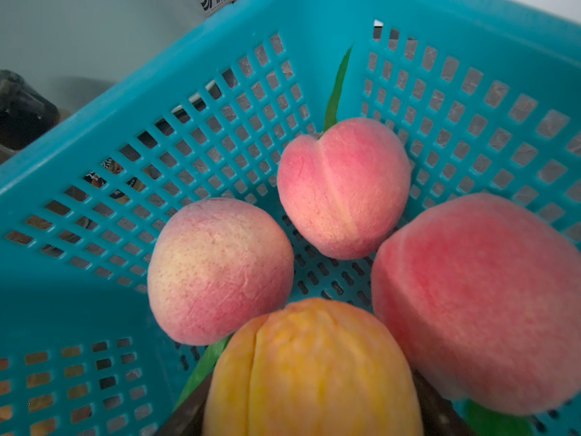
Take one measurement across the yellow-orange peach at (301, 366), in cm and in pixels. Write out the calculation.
Real size ≈ 5.8 cm
Opposite edges: (216, 366), (409, 366)
Apparent size = 409 - 216 = 193 px
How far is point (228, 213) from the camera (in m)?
0.12
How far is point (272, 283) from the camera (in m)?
0.12
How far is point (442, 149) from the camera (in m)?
0.12
